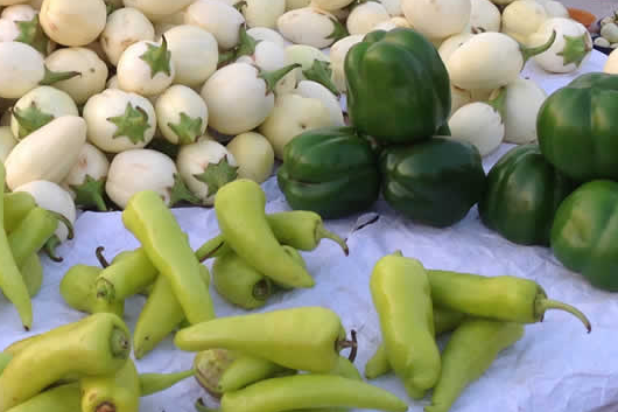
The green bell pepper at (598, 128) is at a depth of 1.07 metres.
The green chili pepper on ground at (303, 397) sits 0.99 metres from the camera.
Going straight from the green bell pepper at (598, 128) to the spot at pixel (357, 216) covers 0.18 metres.
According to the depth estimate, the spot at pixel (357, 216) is 1.14 metres from the camera.
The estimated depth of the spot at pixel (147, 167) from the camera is 1.13 metres.
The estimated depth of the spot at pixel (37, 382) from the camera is 1.01 metres.
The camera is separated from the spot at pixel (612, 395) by 1.03 metres.
